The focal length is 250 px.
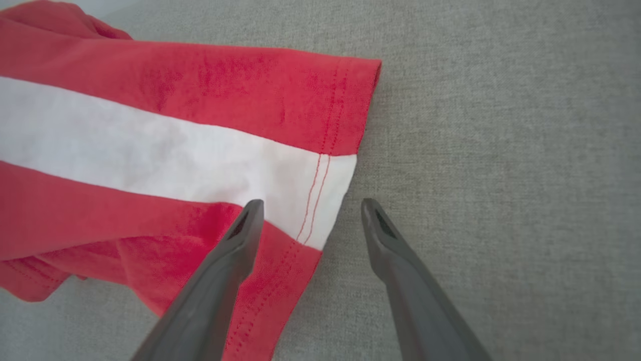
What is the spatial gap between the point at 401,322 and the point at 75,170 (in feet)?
0.50

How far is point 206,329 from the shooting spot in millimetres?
59

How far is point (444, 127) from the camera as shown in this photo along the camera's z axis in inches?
4.21

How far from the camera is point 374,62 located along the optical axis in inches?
4.43

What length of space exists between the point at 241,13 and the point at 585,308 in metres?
0.23

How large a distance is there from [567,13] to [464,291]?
0.426 feet

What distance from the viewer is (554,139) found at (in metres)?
0.09

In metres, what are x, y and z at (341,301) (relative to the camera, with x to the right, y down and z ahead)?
(0.009, 0.052, 0.106)

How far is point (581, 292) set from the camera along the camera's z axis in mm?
83

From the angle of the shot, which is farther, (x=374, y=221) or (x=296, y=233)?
(x=296, y=233)

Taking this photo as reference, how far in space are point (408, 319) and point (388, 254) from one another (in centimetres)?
1.9

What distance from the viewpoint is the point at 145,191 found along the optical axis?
118mm

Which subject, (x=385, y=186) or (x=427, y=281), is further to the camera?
(x=385, y=186)

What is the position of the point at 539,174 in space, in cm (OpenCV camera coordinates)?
(8.5, -0.2, 9.3)

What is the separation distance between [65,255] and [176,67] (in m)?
0.12

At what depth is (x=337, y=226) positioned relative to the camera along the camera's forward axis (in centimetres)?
11.3

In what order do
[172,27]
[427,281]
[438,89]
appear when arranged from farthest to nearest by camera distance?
[172,27] → [438,89] → [427,281]

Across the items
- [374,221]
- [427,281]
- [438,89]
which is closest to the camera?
[427,281]

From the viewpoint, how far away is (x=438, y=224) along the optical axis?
10.0cm

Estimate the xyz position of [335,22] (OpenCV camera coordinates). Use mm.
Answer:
(9, -88, 137)

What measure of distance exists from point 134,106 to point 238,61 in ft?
0.18

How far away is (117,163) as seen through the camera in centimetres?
11.5

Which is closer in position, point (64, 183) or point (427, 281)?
point (427, 281)
